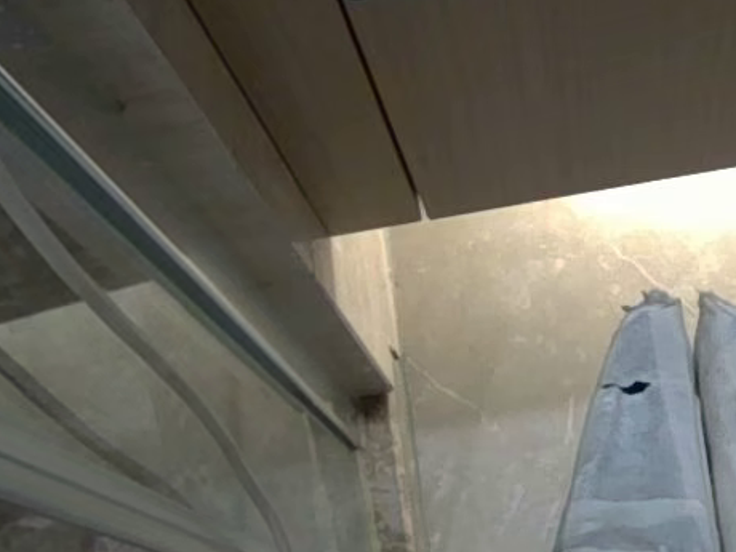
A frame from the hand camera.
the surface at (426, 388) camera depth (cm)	77.9
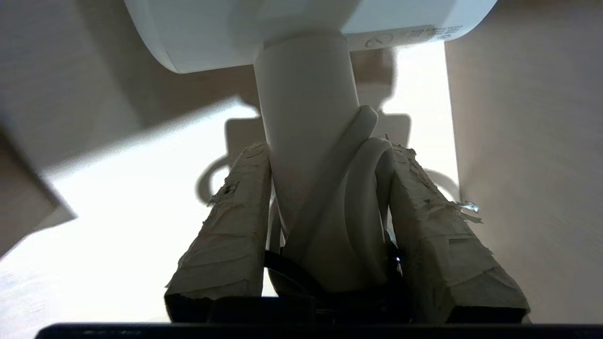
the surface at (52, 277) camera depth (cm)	20.2
